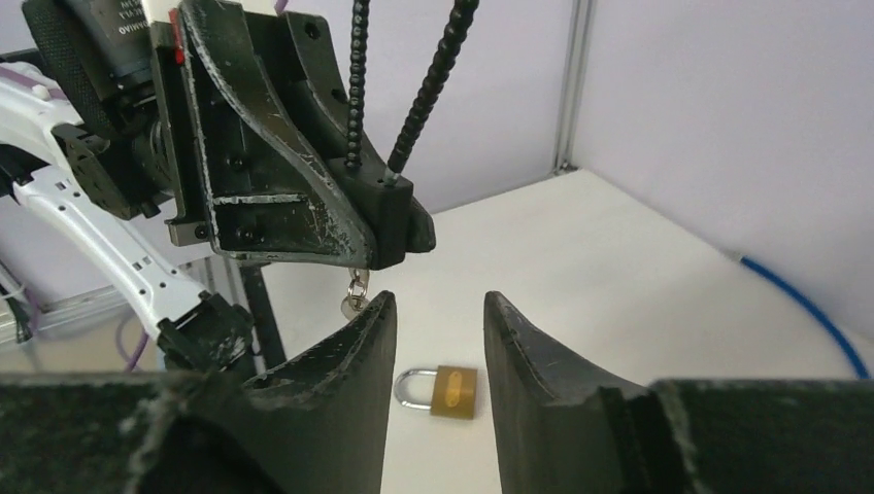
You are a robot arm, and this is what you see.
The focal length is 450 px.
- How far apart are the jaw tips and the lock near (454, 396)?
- 40.6 centimeters
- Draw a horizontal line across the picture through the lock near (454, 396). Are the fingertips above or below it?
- above
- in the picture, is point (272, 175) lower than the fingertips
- no
